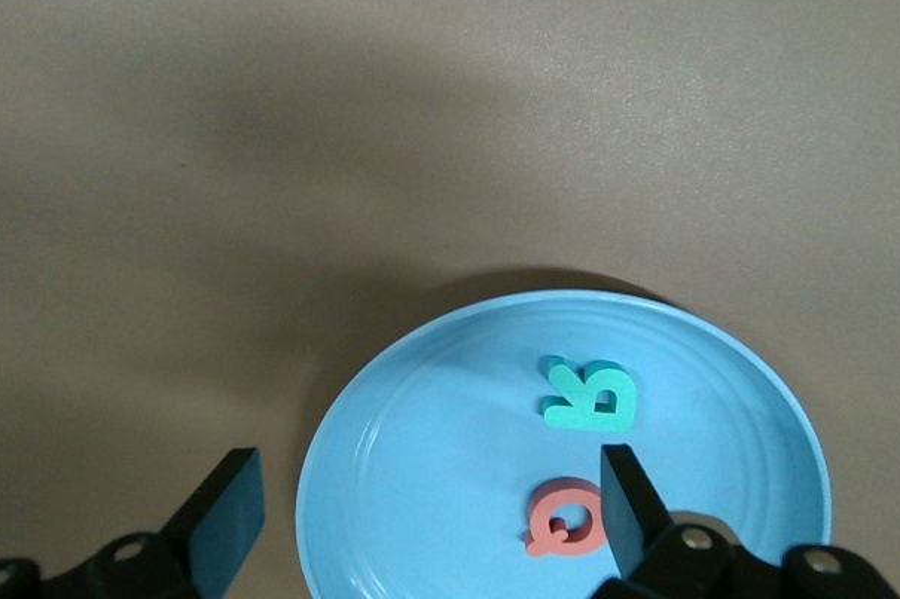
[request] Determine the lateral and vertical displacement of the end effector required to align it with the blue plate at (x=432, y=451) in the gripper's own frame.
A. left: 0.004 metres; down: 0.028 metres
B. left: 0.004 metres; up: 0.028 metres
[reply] A
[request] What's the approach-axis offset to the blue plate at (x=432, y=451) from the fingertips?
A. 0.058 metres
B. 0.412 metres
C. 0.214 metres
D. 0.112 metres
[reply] A
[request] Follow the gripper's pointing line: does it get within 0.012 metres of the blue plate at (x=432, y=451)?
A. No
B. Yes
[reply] A
